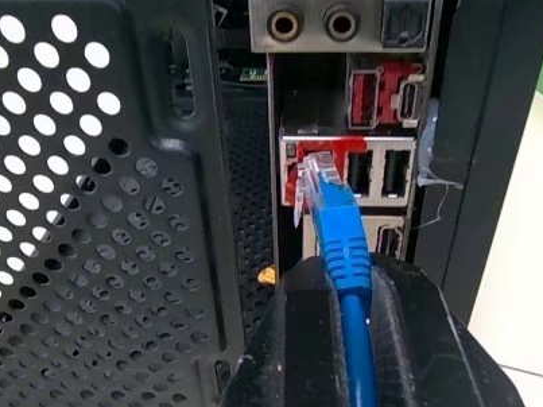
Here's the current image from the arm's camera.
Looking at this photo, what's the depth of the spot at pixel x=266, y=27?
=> 10.4 cm
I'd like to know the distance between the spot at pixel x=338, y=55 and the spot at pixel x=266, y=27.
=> 2.2 cm
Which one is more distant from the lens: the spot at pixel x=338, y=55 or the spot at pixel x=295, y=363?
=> The spot at pixel x=338, y=55
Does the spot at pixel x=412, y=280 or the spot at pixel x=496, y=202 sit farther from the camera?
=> The spot at pixel x=496, y=202
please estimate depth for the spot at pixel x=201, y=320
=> 14.7 cm
